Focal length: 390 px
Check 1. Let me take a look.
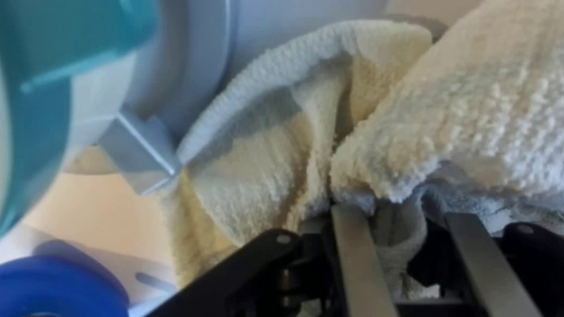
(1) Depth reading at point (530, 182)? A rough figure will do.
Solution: 4 inches.
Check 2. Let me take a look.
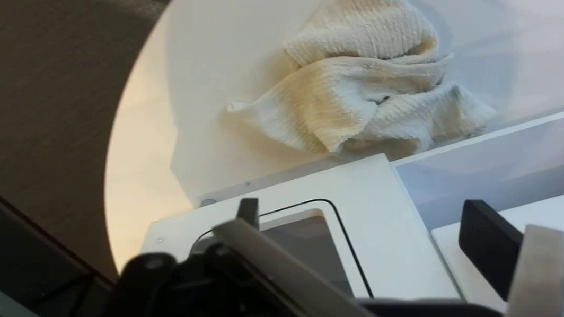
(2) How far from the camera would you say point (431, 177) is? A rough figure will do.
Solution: 15 inches.
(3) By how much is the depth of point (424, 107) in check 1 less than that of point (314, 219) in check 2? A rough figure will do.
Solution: 9 inches.
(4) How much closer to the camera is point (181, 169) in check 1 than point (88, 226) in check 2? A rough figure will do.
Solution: 46 inches.
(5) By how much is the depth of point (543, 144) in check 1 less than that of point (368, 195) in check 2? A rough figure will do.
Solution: 9 inches.
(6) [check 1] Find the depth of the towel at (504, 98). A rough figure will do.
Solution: 4 inches.
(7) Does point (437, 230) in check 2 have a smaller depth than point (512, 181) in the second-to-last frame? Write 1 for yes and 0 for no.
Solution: 0
